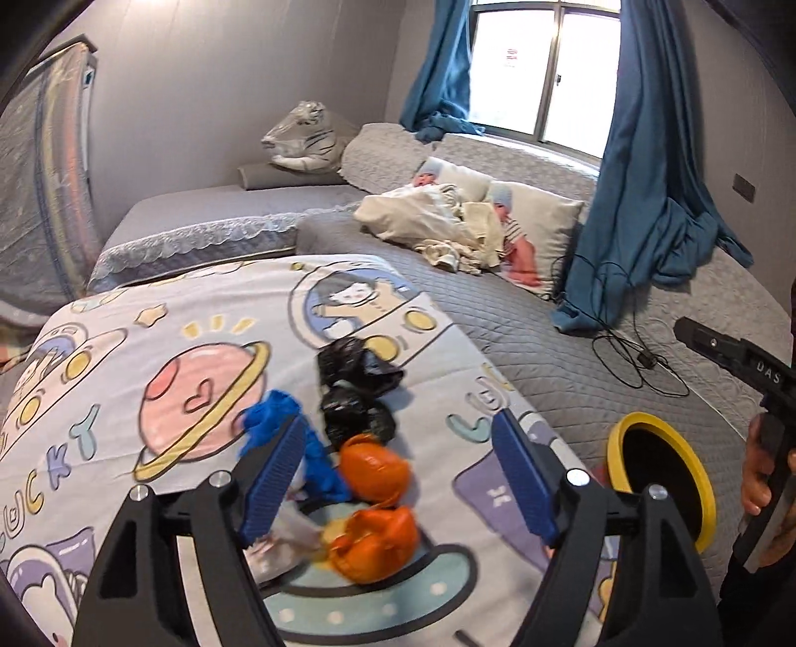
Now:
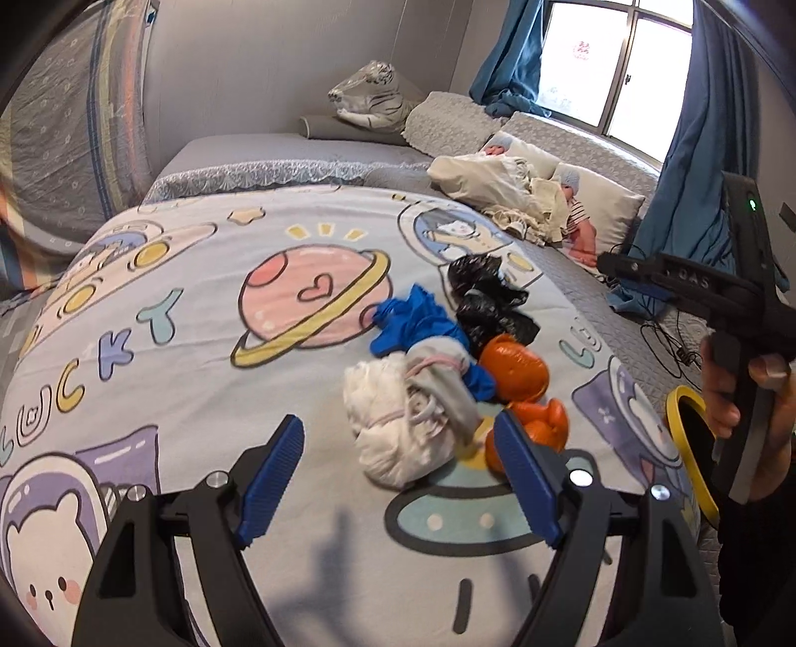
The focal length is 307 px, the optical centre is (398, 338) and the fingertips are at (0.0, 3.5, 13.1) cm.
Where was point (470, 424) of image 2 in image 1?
[304, 539]
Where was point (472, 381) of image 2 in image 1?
[326, 487]
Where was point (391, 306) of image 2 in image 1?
[253, 415]
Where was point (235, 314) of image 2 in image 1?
[136, 430]
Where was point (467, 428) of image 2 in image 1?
[301, 542]
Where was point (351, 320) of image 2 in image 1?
[225, 429]
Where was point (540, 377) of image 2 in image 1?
[394, 481]
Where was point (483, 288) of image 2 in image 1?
[350, 378]
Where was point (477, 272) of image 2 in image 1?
[345, 360]
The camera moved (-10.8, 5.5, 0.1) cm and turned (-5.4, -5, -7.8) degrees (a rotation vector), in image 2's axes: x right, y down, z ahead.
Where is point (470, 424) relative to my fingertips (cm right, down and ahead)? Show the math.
Same point in image 1: (304, 539)
Lens distortion: too large to triangulate
Depth ≈ 18.1 cm
Right of the camera ≈ 4.5 cm
Down from the camera ≈ 5.3 cm
Offset = (right, down, depth) - fingertips = (4.5, 5.3, 18.1) - (0.0, 3.5, 13.1) = (4.5, 1.8, 5.0) cm
Between the fingers? no
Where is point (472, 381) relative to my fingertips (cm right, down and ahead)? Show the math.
Same point in image 1: (326, 487)
Lens distortion: too large to triangulate
Depth ≈ 22.7 cm
Right of the camera ≈ 5.7 cm
Down from the camera ≈ 3.3 cm
Offset = (right, down, depth) - fingertips = (5.7, 3.3, 22.7) - (0.0, 3.5, 13.1) = (5.7, -0.2, 9.6) cm
Between the fingers? no
